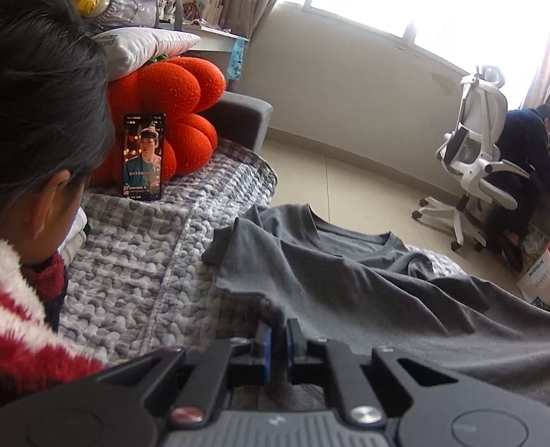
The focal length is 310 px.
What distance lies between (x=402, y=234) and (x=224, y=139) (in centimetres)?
115.2

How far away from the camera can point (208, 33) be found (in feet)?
3.91

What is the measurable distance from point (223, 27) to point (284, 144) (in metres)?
0.99

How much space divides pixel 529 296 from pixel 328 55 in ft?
6.85

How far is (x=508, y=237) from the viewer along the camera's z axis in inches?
65.57

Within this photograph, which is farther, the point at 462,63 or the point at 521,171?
the point at 462,63

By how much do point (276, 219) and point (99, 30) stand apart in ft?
1.67

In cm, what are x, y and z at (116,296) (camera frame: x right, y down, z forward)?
(-19.7, 8.7, 33.5)

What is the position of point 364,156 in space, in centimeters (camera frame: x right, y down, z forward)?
(69.2, -53.4, 227.6)

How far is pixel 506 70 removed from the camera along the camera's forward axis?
67.22 inches

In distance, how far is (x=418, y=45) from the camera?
1795mm

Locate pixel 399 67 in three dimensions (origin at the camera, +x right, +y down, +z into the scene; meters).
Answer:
(0.900, -1.170, 1.900)

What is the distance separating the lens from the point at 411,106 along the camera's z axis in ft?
6.66

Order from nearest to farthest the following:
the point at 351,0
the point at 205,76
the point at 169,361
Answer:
the point at 169,361
the point at 205,76
the point at 351,0

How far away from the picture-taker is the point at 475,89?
129.2cm

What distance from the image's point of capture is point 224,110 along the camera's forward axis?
2.483 ft

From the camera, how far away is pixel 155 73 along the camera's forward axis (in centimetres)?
48.5

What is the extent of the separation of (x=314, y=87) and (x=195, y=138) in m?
1.72

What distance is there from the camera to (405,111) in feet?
6.74

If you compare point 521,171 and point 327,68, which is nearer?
point 521,171

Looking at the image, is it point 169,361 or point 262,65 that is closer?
point 169,361

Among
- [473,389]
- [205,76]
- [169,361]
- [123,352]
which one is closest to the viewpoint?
[473,389]

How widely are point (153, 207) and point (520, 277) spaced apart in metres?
2.17
